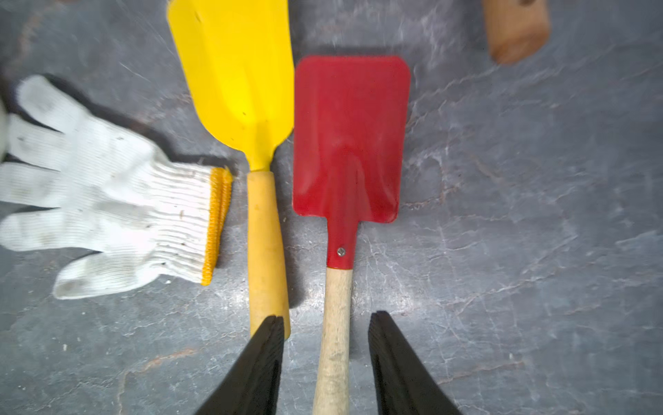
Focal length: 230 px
1. In the wrist view, how should the gripper be shifted to sit in line with the loose yellow shovel at x=236, y=71? (in m) Digits only. Use signs: + is right and down.
-0.060, -0.090
2. How far away along the pointing direction is the loose yellow shovel at x=236, y=71 from the gripper fingertips? (in m) Digits only.
0.107
